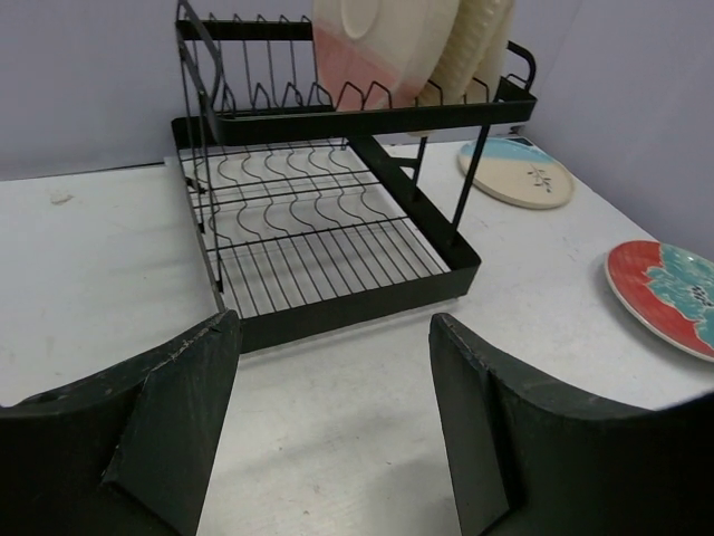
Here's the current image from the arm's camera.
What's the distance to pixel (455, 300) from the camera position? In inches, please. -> 21 inches
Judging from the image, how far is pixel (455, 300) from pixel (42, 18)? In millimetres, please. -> 582 millimetres
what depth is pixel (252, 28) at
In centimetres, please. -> 42 centimetres
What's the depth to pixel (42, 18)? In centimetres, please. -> 50 centimetres
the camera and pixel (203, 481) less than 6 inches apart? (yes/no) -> yes
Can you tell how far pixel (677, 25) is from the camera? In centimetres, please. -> 66 centimetres
